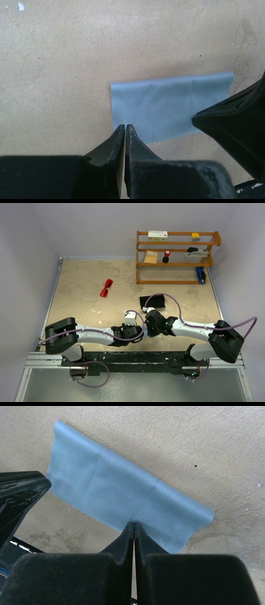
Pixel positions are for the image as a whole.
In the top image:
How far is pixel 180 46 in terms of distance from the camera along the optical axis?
0.579 ft

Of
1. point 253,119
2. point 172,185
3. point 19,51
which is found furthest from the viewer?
point 19,51

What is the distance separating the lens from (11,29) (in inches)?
5.49

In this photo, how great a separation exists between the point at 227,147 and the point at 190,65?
3.61 inches

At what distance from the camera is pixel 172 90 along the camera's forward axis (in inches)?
6.89

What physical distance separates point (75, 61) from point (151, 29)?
0.274 ft

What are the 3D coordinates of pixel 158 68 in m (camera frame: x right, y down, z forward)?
(0.026, -0.035, 0.172)

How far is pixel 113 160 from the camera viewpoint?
0.070 meters

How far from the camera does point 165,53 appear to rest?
0.173m

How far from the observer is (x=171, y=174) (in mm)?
31

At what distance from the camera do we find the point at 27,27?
0.466 ft

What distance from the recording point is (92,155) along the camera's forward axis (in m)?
0.077

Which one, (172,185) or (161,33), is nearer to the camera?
(172,185)

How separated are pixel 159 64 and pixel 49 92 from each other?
0.113 m

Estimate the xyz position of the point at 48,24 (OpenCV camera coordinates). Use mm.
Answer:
(-79, -70, 146)

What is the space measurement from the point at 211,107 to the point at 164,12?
4.33 inches

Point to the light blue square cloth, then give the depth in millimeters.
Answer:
(165, 108), 175 millimeters

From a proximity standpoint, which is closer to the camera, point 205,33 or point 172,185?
point 172,185
